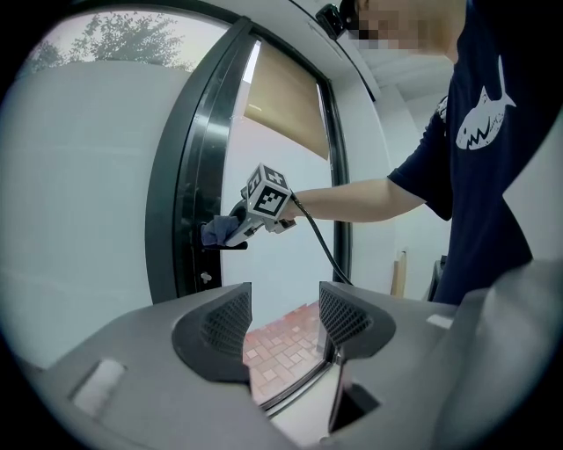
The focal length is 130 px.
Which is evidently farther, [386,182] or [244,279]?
[244,279]

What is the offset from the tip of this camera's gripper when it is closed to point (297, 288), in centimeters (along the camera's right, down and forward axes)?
(6.1, 25.4, 46.6)

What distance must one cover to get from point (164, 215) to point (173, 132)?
208 mm

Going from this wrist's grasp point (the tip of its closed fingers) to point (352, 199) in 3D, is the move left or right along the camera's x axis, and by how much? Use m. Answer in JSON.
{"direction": "right", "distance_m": 0.138}

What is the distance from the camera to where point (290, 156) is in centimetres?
57.1

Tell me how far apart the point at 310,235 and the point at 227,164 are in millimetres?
469

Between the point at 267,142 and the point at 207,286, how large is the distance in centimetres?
55.4

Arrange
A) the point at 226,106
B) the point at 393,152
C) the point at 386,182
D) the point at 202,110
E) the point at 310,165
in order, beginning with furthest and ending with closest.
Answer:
the point at 393,152 → the point at 310,165 → the point at 226,106 → the point at 202,110 → the point at 386,182

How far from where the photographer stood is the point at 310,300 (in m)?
0.63

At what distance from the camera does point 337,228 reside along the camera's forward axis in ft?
2.67

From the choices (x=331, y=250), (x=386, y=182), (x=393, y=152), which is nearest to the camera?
(x=386, y=182)

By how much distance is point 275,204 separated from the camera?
0.25m

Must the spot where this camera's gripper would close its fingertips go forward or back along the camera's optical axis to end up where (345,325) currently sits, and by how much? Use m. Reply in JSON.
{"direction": "back", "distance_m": 0.051}

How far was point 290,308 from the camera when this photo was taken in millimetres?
548

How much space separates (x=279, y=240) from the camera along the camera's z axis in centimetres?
51.9

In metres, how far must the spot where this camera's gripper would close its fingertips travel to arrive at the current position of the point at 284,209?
0.20

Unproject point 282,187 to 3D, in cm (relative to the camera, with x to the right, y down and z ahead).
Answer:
(0.0, -6.5, 24.0)

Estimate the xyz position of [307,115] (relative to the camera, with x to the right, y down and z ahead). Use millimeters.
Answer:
(143, -626, 645)

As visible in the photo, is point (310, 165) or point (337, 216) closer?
point (337, 216)

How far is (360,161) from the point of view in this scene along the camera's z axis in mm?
770

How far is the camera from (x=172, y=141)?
0.770 ft

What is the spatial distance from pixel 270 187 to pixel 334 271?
0.77m

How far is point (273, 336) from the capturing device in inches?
19.02

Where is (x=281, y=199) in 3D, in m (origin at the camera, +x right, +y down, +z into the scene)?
(-0.004, -0.043, 0.251)

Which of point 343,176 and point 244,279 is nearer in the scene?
point 244,279

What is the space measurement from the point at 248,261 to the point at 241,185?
25.6cm

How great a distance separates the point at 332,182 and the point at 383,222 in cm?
39.9
